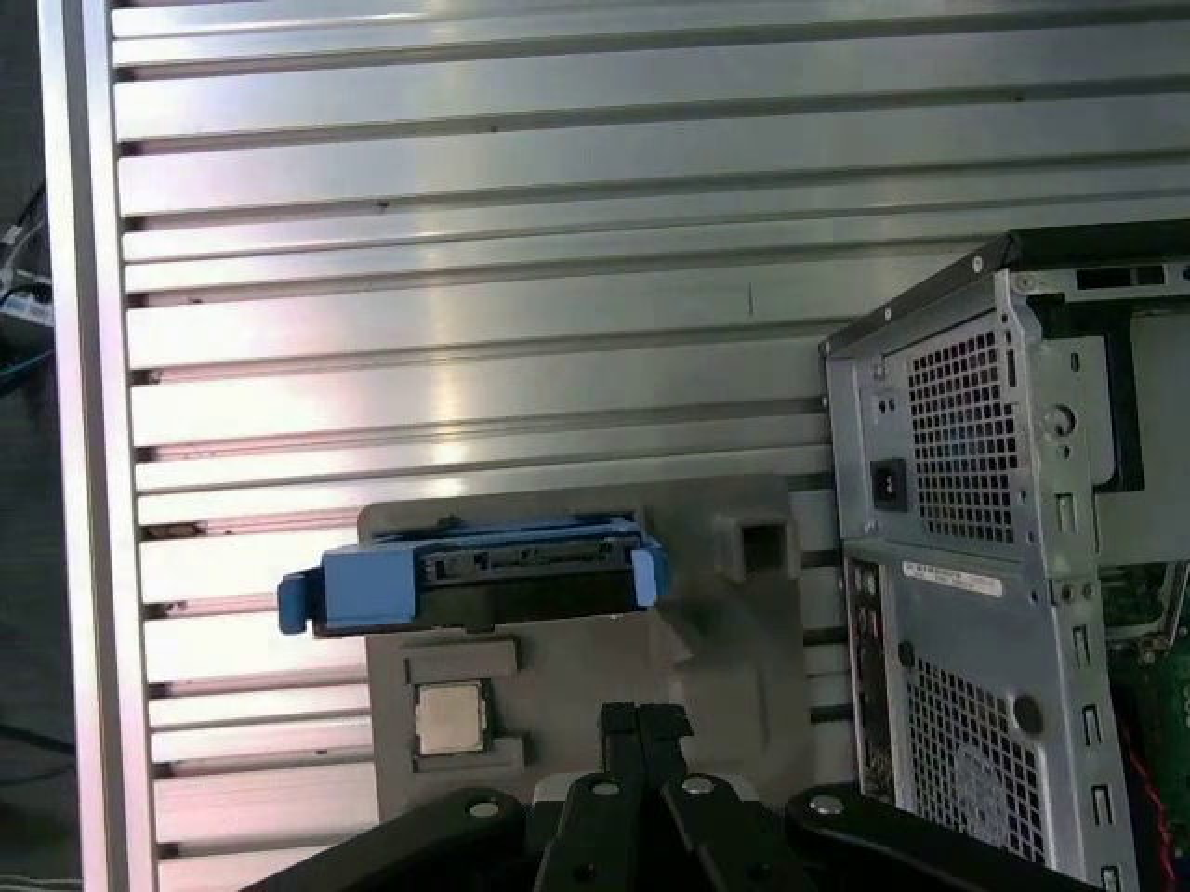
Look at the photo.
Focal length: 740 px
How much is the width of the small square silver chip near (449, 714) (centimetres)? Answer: 3.6 centimetres, roughly.
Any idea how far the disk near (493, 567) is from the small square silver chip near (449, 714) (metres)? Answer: That's roughly 0.166 metres.
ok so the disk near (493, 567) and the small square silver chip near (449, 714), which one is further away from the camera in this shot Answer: Looks like the small square silver chip.
